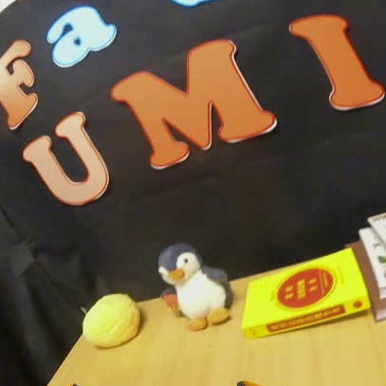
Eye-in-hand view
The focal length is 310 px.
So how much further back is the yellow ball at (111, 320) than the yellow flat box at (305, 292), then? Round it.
13 centimeters
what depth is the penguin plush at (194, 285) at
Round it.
72 centimeters
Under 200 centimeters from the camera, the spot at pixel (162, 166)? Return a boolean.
True
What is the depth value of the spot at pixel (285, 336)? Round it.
55 centimeters
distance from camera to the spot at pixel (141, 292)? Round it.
110 centimeters
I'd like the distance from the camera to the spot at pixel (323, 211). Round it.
80 centimeters
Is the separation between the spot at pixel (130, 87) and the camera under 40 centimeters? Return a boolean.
False
